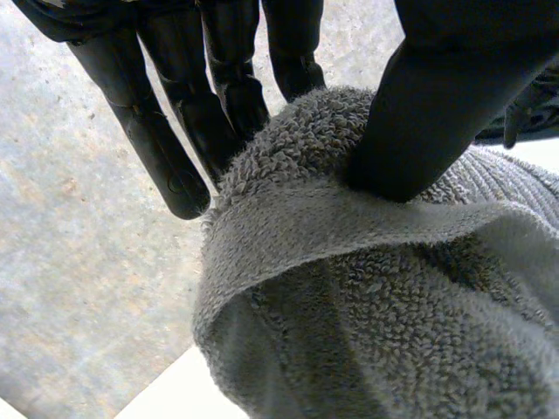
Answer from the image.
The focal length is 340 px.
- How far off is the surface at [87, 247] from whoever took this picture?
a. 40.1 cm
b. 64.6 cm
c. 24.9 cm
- b
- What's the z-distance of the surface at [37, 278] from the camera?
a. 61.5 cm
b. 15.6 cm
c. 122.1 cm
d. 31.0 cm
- a
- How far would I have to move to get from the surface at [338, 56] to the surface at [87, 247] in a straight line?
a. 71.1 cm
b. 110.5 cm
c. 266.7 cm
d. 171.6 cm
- a
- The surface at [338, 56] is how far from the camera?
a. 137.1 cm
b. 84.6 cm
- b
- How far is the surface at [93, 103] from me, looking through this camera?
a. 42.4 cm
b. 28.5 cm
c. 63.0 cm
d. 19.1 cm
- c
